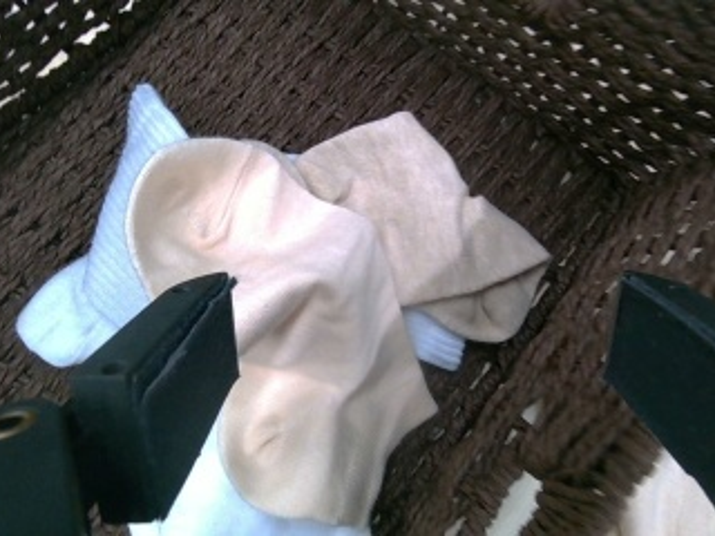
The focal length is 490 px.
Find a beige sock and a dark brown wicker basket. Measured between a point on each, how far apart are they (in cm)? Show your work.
Beige sock: at (327, 400), depth ≈ 19.4 cm
Dark brown wicker basket: at (637, 117), depth ≈ 20.3 cm
Difference across the image ≈ 17.5 cm
Depth difference = 20.3 - 19.4 = 0.9 cm
Total distance = √(difference across the image² + depth difference²) = √(17.5² + 0.9²) = 17.5 cm
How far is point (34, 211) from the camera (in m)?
0.213
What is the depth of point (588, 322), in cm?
17.9
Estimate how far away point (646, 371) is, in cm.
8.4
